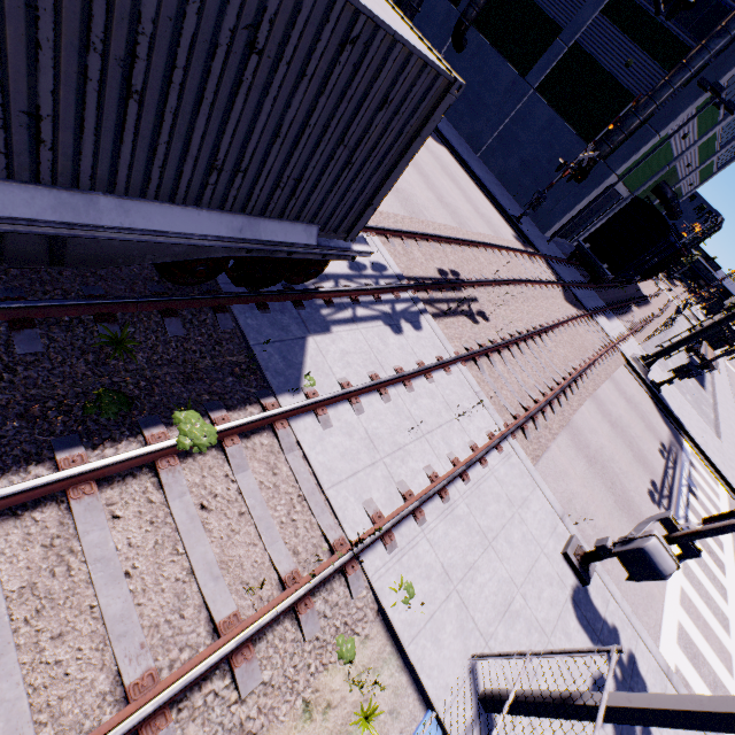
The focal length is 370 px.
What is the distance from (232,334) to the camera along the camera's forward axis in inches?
227

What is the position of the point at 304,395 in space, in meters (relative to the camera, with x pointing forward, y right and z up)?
(5.82, -0.99, -0.45)

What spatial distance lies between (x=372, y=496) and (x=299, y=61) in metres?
5.29

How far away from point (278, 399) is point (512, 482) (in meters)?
5.29

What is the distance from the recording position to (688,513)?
522 inches

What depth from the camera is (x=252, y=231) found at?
15.6 feet

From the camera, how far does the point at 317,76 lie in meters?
3.66

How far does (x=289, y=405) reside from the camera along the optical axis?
5.28 metres

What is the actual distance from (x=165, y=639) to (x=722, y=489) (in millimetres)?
23699

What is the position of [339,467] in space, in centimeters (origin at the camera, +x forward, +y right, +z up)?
(546, -42, -149)

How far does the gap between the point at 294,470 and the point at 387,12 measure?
5720mm

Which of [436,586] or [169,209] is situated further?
[436,586]

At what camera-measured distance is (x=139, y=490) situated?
3.92 metres

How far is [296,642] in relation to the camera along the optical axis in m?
4.02

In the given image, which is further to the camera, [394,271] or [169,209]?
[394,271]

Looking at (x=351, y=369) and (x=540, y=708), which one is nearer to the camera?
(x=540, y=708)

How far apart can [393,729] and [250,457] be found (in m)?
3.50

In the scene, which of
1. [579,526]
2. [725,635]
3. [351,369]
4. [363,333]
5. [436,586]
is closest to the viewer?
[436,586]

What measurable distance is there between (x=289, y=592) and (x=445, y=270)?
34.3ft

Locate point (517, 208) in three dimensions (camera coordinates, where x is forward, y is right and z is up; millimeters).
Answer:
(25141, 10253, 10881)

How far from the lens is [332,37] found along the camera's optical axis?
343 cm

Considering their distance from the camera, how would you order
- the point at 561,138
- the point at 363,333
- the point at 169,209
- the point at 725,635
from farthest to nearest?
the point at 561,138 → the point at 725,635 → the point at 363,333 → the point at 169,209

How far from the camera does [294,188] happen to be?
15.5ft
